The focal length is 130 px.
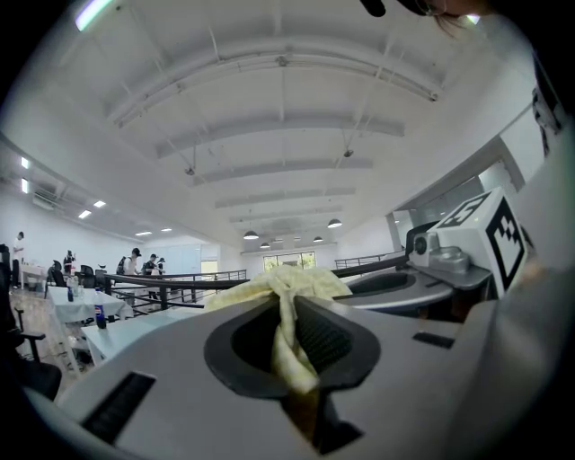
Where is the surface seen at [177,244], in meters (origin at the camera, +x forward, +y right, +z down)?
(4.632, -4.363, 0.621)

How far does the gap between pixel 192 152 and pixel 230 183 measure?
1.59 m

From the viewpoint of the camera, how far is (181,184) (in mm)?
3186

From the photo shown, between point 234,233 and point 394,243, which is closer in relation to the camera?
point 394,243

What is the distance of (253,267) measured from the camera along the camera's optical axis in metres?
5.73

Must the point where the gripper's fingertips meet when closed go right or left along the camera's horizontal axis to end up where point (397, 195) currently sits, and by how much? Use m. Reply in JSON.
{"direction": "right", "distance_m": 2.954}

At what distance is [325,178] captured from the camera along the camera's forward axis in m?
4.15

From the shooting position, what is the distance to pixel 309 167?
3.53 m

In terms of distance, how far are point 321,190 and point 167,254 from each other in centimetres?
660.0

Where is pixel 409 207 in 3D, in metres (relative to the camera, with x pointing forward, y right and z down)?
(3.542, 4.156, -0.724)

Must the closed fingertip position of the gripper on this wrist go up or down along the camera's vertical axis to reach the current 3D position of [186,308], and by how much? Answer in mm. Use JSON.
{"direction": "down", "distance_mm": 715}

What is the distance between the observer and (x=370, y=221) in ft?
14.44

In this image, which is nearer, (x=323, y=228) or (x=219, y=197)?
(x=219, y=197)

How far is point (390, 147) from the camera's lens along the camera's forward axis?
2664 mm

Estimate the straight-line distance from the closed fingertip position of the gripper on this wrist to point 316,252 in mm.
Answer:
6235

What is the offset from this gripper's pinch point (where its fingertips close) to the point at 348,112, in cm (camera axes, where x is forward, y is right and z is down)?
(183.7, 119.5, -228.0)

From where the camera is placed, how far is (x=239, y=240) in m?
6.14

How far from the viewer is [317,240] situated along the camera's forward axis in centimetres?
597.3

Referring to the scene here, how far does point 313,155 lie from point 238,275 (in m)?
5.04

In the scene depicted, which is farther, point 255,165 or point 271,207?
point 271,207

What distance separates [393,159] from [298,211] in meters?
3.97

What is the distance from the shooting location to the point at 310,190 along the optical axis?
15.812 feet

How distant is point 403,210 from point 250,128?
205.31 inches

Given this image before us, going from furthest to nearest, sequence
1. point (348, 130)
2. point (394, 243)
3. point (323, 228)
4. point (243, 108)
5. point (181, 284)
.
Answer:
point (323, 228) > point (394, 243) > point (348, 130) > point (243, 108) > point (181, 284)

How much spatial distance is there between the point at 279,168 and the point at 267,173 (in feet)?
1.24

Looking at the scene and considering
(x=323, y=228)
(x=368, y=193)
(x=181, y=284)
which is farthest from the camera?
(x=323, y=228)

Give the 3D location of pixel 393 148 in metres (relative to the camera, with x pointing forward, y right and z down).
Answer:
(2.586, 2.759, -2.068)
